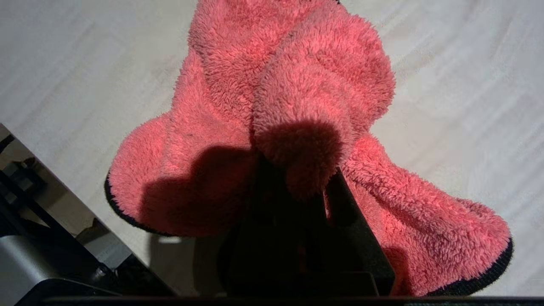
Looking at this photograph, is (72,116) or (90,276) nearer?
(72,116)

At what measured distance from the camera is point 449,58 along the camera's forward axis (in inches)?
5.61

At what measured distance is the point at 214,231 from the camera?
0.122 metres

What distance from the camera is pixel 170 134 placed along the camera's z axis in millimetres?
120

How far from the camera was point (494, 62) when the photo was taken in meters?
0.143

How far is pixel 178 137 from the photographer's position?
0.389 ft

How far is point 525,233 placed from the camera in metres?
0.135

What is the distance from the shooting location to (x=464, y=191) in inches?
5.36

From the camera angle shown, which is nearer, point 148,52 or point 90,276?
point 148,52

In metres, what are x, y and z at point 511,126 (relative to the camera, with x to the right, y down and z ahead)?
(0.124, -0.014, 0.140)

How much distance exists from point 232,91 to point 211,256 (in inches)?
3.21

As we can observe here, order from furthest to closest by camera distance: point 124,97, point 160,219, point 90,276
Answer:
point 90,276 > point 124,97 > point 160,219

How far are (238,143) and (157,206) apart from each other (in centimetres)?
4.5

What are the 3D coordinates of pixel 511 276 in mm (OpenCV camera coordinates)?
(117, 60, 133)

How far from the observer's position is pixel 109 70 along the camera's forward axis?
0.522ft

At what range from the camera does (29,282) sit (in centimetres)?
21.4

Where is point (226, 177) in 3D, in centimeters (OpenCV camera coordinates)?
(-2.0, 1.0, 12.0)

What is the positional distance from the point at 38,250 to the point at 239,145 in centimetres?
22.9

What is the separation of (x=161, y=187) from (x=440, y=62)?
0.151 meters

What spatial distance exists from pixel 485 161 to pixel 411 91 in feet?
0.169

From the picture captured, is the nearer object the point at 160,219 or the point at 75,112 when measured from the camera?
the point at 160,219

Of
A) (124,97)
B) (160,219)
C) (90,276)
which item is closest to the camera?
(160,219)

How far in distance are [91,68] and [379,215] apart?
0.177m
